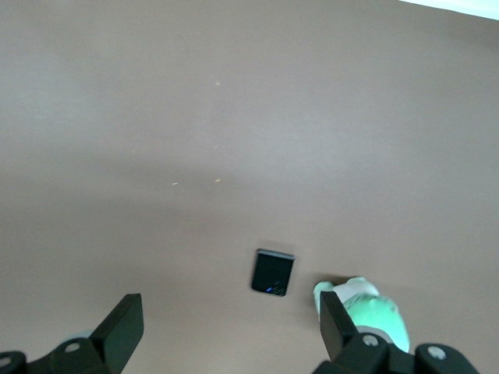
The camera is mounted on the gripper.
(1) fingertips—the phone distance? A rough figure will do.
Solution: 434mm
